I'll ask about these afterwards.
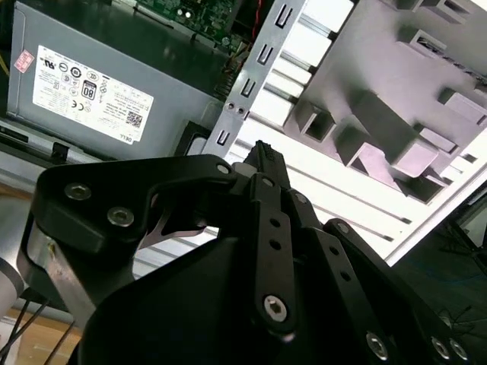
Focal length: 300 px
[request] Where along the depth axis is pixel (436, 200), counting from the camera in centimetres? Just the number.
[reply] 42.7
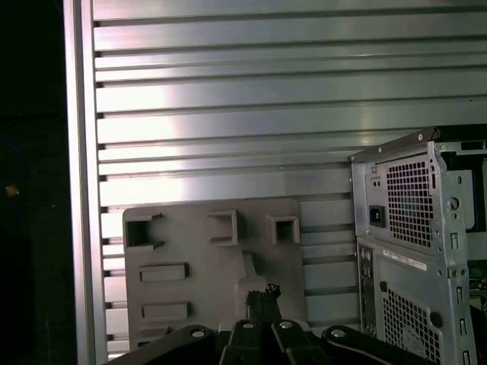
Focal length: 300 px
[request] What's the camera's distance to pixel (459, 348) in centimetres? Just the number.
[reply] 20.8
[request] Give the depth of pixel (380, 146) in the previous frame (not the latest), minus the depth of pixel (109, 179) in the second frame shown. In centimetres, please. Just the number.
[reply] -11.3
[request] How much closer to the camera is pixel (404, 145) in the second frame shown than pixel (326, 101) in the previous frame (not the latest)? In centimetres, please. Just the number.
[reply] 9.7
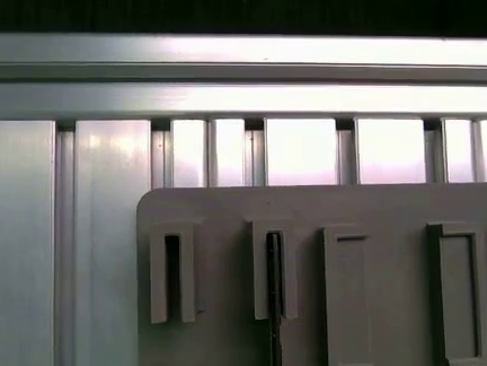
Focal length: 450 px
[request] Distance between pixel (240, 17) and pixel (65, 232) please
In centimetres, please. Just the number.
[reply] 94.9
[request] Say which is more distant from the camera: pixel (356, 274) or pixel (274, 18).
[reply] pixel (274, 18)
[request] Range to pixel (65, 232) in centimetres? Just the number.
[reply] 18.4
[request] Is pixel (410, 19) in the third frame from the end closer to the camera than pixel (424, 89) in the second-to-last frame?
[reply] Yep.
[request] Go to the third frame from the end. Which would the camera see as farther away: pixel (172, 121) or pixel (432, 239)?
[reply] pixel (432, 239)
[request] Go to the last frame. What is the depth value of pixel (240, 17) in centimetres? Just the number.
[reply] 104.4
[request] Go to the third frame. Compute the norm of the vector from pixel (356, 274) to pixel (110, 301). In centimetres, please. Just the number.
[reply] 9.9
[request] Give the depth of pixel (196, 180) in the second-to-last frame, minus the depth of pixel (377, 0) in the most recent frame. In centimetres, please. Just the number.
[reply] -69.9
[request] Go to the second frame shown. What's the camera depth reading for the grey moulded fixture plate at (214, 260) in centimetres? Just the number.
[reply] 36.9
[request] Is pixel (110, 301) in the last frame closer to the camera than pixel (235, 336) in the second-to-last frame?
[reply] Nope.
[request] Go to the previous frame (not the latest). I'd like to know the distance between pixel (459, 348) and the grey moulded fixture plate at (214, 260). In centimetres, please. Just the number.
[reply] 24.7
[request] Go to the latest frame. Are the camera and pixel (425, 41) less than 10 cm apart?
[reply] Nope.
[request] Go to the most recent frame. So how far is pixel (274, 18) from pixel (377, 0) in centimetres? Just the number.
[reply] 25.5
